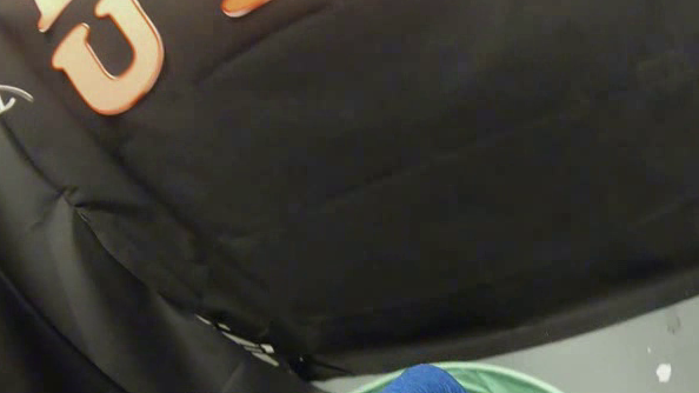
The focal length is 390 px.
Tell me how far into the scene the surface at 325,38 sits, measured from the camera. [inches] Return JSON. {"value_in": 25.1}
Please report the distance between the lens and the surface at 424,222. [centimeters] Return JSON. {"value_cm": 79.5}
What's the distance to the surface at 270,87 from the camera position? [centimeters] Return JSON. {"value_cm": 69.2}
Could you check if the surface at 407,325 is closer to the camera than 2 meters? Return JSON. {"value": true}
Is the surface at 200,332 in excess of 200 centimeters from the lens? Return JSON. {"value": false}
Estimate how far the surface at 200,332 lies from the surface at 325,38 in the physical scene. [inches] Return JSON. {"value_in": 32.4}
